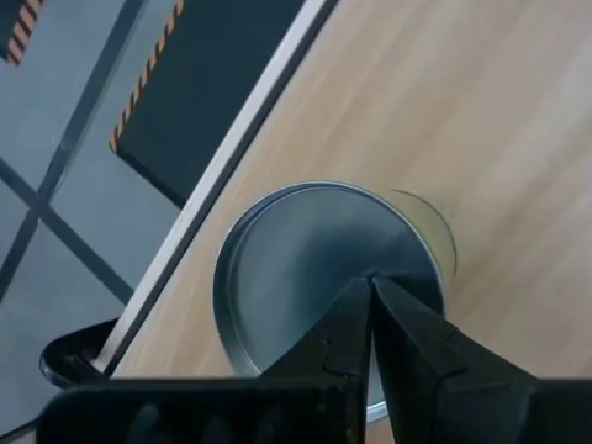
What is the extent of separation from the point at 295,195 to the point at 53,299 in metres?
1.690

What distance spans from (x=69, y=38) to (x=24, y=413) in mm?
1415

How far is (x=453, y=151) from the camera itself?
181 millimetres

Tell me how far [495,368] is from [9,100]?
76.05 inches

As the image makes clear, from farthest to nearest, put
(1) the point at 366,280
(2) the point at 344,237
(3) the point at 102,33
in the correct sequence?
(3) the point at 102,33
(2) the point at 344,237
(1) the point at 366,280

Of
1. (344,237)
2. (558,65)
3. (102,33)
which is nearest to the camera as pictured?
(344,237)

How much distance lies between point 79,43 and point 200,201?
1.467 m

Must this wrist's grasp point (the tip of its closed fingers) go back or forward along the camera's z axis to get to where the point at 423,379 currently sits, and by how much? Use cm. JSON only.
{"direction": "back", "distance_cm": 4.6}

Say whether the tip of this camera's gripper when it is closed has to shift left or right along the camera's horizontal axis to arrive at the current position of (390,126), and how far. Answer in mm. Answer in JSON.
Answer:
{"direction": "right", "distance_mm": 26}

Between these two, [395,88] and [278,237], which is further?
[395,88]

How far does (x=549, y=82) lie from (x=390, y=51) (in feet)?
0.240

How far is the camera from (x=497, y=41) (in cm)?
17.0

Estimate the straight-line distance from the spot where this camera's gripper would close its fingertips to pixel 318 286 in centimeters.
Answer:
2.5

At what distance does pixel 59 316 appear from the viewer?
1534 mm

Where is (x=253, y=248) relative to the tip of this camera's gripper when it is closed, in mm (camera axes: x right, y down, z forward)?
(-35, -11, 27)

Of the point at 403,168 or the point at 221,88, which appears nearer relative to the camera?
the point at 403,168

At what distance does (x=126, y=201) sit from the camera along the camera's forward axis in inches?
54.54

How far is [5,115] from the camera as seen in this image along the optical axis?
159.2 cm

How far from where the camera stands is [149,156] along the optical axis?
1336mm

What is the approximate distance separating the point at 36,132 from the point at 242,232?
1.708 meters

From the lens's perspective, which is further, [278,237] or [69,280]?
[69,280]

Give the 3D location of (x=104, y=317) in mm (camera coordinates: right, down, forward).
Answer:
(-661, 332, 1446)

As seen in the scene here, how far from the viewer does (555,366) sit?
16.9 cm

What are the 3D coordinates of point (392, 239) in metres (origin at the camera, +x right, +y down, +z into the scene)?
(0.029, 0.005, 0.118)

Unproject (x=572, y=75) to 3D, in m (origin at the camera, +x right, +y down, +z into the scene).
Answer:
(0.118, -0.063, 0.159)

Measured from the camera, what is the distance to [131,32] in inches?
53.16

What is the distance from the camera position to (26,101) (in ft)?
5.079
